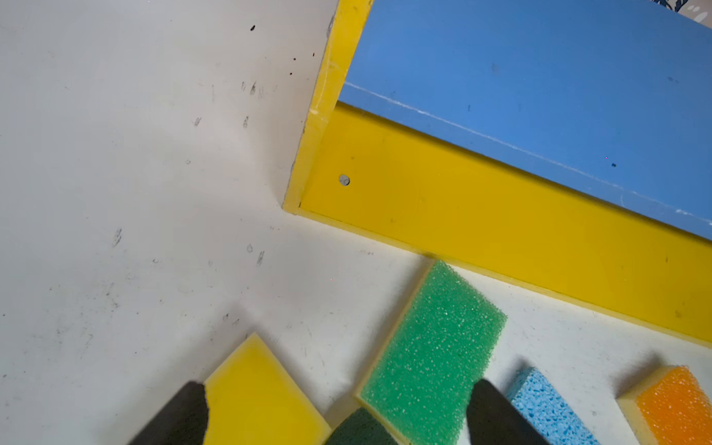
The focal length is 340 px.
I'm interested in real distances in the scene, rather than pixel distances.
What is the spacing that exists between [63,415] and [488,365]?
0.932ft

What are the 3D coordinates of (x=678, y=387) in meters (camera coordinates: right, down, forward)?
(0.265, 0.126, 0.312)

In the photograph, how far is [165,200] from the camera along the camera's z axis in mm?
251

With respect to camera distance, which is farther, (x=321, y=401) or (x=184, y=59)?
(x=184, y=59)

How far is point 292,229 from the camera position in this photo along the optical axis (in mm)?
274

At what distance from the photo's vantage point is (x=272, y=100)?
1.025ft

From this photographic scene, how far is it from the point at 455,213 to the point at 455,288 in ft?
0.225

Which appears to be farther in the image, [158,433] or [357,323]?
[357,323]

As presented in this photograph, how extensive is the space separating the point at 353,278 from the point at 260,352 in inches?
3.62

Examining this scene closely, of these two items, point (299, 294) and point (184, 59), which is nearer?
point (299, 294)

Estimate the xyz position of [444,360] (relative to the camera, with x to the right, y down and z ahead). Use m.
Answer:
(0.061, 0.090, 0.254)

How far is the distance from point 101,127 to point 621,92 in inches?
14.39

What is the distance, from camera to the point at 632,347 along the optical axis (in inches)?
13.25

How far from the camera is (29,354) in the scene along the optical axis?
0.196 m

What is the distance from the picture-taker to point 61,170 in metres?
0.235

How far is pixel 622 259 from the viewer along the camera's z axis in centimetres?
35.7

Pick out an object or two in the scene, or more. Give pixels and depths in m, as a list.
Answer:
- yellow sponge [260, 419]: 0.197 m
- green sponge [431, 367]: 0.249 m

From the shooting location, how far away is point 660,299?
353mm
